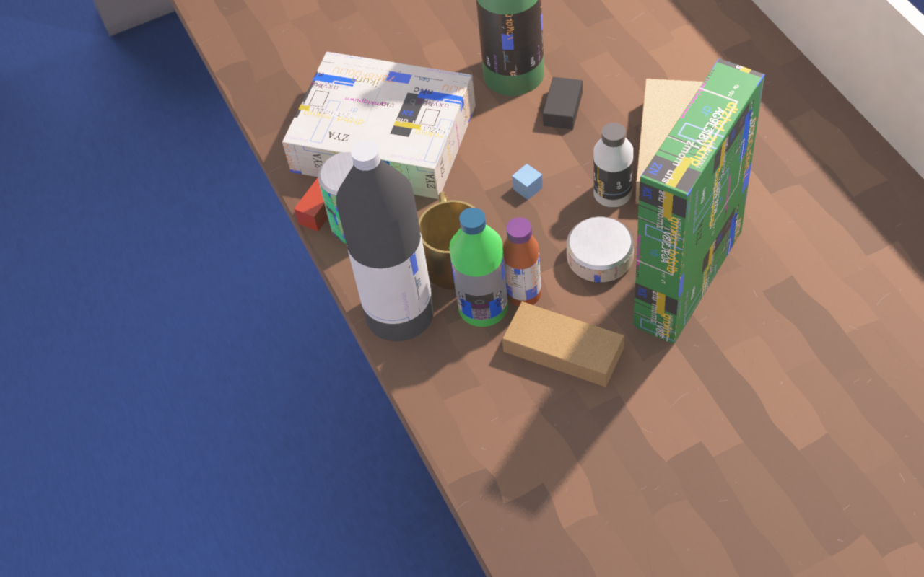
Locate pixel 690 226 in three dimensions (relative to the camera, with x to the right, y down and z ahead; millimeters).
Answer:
(250, -68, 1444)

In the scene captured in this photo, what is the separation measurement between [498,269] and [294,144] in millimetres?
375

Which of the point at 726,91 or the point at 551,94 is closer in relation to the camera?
the point at 726,91

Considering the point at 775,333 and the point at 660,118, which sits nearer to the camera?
the point at 775,333

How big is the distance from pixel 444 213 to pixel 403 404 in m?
0.26

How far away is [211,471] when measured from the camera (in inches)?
103.27

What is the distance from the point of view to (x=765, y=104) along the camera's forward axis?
182.4 cm

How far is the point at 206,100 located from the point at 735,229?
1875 millimetres

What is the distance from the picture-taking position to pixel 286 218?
9.790ft

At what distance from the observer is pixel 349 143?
1.76 meters

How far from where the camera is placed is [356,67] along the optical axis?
184.2cm

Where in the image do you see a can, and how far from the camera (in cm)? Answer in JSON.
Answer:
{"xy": [600, 249], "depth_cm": 166.0}

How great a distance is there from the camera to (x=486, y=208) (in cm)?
175.8

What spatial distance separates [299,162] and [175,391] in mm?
1083

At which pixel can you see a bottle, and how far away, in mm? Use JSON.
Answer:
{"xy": [613, 166], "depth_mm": 1676}

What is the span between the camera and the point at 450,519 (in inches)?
99.19

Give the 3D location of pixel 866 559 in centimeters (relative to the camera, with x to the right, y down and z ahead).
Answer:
(44.0, 29.5, 143.3)

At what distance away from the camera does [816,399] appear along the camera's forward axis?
61.08 inches

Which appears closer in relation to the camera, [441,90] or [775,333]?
[775,333]
